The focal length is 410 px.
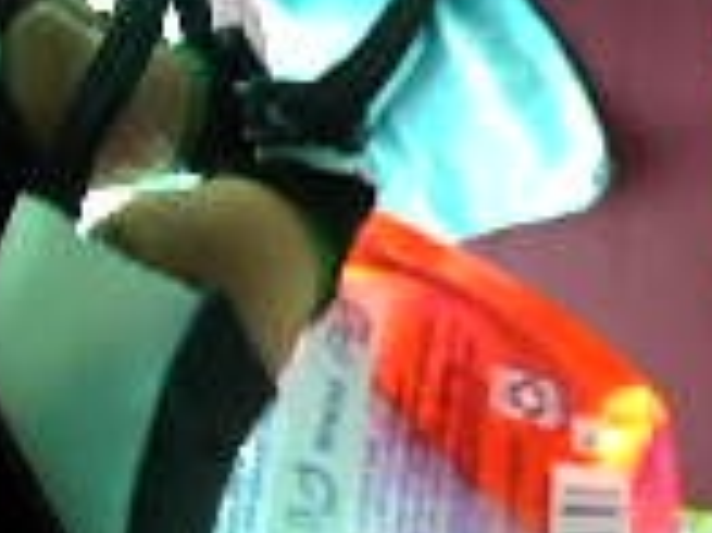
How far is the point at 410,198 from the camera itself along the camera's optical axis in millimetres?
233

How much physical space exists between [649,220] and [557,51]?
2.81 inches

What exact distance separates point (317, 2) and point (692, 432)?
0.284m

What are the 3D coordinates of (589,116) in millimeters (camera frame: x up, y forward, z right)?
(49, 114, 72)

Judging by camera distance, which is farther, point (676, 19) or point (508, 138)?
point (508, 138)

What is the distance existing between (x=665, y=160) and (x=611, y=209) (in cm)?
3.3

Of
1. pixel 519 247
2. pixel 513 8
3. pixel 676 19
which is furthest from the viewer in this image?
pixel 519 247

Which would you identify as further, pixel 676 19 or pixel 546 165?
pixel 546 165

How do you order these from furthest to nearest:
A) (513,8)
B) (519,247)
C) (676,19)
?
(519,247) → (513,8) → (676,19)

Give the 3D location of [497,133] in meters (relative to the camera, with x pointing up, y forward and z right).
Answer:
(0.054, 0.158, 0.054)

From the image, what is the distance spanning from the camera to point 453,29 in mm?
141

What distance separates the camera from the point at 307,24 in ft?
0.606

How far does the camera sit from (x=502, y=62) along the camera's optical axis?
0.134 m

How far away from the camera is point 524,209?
16.9cm

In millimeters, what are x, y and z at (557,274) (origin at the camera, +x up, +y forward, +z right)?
(-6, 179, 90)

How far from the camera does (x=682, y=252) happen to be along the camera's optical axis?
0.117 meters

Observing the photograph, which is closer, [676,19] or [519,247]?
[676,19]

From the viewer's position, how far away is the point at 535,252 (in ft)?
0.600

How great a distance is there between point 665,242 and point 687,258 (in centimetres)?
1.1

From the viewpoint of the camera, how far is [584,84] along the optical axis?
116 mm

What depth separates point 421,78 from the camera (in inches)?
7.02

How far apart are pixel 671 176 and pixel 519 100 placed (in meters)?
0.064

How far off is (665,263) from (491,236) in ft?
0.300
